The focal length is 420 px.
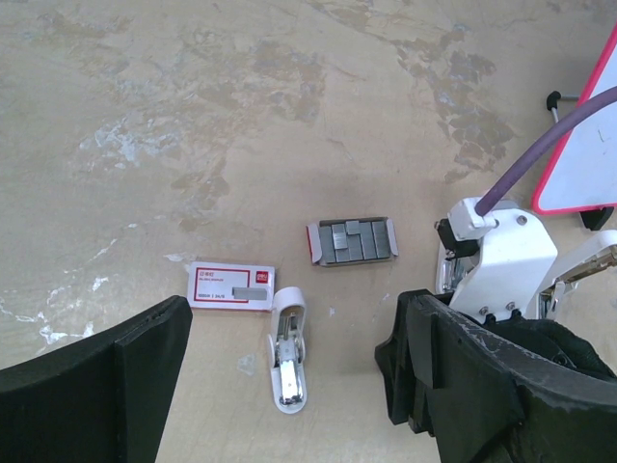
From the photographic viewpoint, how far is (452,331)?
10.7cm

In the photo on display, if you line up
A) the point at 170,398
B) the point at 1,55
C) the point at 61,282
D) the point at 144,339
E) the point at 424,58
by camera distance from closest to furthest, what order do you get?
the point at 144,339
the point at 170,398
the point at 61,282
the point at 1,55
the point at 424,58

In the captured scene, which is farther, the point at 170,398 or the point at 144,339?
the point at 170,398

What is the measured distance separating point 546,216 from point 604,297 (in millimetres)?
112

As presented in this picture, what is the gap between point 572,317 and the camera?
426 mm

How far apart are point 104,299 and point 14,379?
10.89 inches

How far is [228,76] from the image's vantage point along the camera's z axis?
1.298ft

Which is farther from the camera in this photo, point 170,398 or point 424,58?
point 424,58

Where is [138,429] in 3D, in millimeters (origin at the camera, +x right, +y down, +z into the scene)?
(-43, 51, 106)

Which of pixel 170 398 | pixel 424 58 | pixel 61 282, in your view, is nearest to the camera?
pixel 170 398

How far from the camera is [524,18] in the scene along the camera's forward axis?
509mm

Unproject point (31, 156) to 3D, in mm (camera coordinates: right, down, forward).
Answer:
(-222, -60, 340)

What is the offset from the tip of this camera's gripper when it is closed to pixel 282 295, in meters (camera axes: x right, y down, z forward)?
(-0.016, 0.019, 0.148)

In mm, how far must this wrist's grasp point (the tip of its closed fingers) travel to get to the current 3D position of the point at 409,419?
188

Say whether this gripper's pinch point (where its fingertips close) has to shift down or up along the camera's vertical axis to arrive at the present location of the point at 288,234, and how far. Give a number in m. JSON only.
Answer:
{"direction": "up", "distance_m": 0.023}

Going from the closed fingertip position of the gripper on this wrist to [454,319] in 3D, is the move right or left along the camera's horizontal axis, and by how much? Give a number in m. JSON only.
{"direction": "right", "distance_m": 0.042}

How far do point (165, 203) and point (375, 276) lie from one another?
0.648 ft

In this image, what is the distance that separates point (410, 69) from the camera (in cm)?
44.8

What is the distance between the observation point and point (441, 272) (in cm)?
39.4

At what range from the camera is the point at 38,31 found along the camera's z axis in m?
0.363

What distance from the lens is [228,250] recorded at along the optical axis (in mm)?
359

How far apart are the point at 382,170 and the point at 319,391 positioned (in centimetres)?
21.6

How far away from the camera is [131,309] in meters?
0.331

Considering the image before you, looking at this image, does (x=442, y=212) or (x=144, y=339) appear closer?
(x=144, y=339)

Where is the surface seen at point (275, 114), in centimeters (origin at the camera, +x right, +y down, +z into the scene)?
(-3.1, -11.2, 39.8)

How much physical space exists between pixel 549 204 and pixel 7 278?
47.8 cm

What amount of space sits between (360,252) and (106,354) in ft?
0.988
